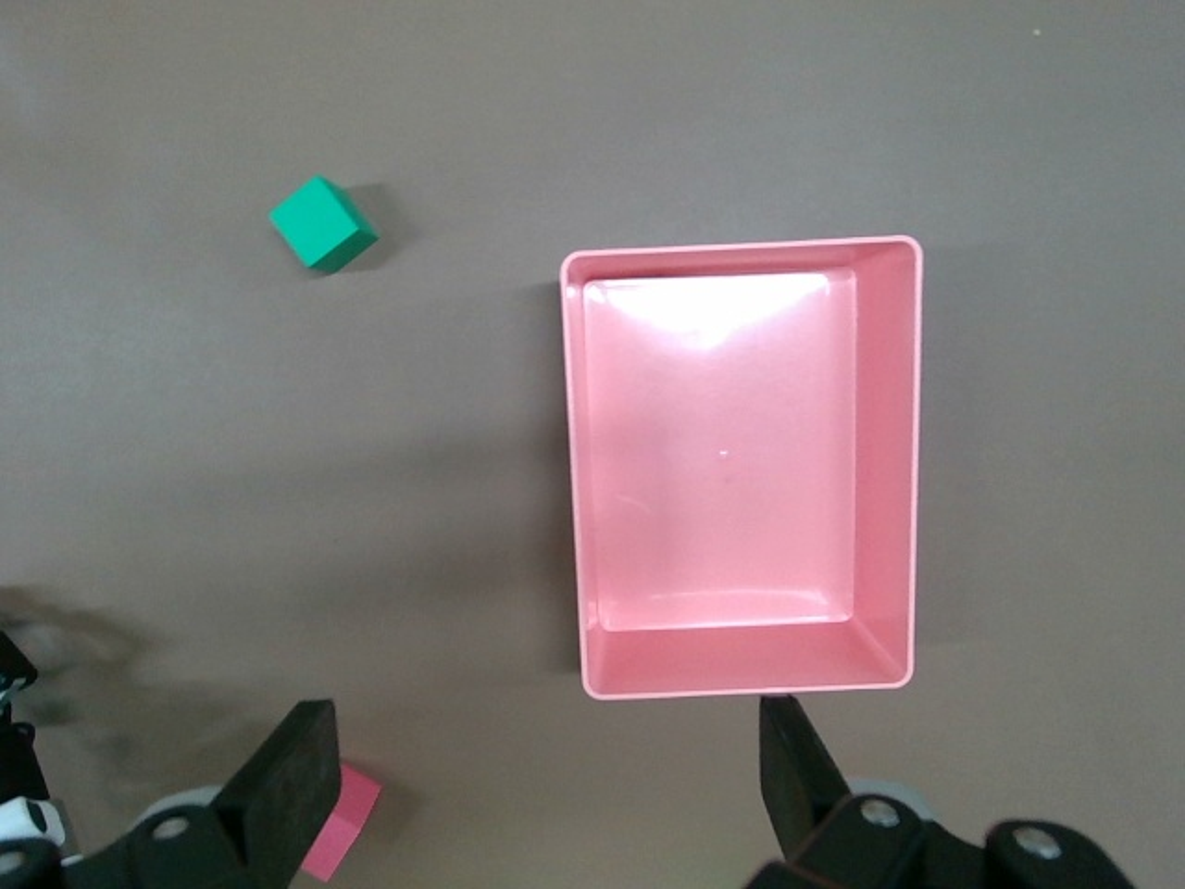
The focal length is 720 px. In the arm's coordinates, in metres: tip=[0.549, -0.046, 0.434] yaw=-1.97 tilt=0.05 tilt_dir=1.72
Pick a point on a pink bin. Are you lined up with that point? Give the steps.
Pink bin: pixel (891, 463)
Spot straight below the gripper: (601, 444)
Error right in the image ~ 0.216 m
Error up in the image ~ -0.008 m
Image right, in the arm's axes = (cos(yaw), sin(yaw)) = (cos(-1.97), sin(-1.97)) = (-0.389, -0.921)
Image up, in the arm's axes = (-sin(yaw), cos(yaw)) = (0.921, -0.389)
Move = error right * image right + error up * image up = 0.216 * (-0.389, -0.921) + (-0.008) * (0.921, -0.389) = (-0.091, -0.196) m
Goal = tip + move = (0.549, -0.046) + (-0.091, -0.196) = (0.458, -0.242) m
Distance to move = sqrt((-0.091)**2 + (-0.196)**2) = 0.216 m
Lined up (within 0.02 m)? 0.216 >= 0.02, so no
